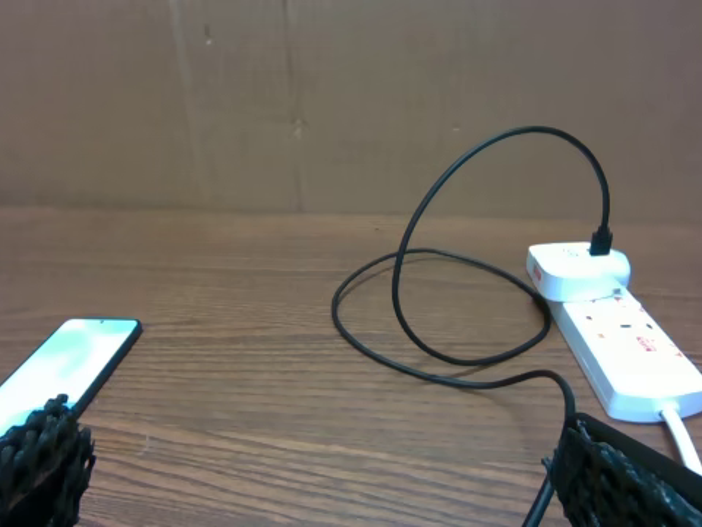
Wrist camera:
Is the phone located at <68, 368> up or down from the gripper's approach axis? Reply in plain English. In the gripper's own frame, pointing straight at the phone located at <68, 368> requires the gripper to move down.
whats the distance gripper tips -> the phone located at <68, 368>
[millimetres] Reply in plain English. The phone located at <68, 368> lies roughly 348 mm from the fingertips.
